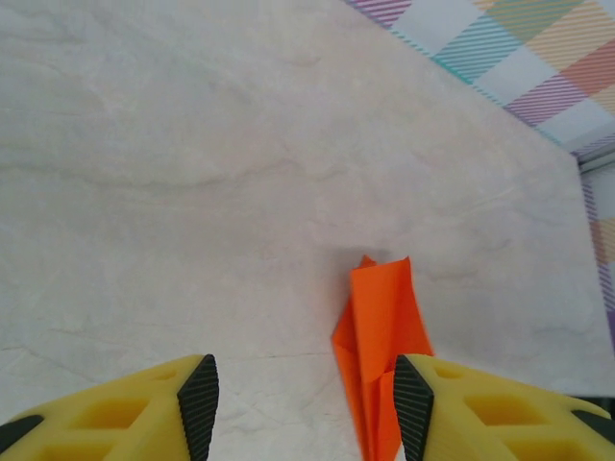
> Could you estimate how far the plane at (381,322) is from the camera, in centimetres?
roughly 33.1 centimetres
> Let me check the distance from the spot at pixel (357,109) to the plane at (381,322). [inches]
roughly 9.8 inches
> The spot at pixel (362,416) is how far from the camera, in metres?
roughly 0.323 metres
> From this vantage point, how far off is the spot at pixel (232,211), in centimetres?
roughly 32.1 centimetres
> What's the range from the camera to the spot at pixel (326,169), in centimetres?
roughly 38.8 centimetres
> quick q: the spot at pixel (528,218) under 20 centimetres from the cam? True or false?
false
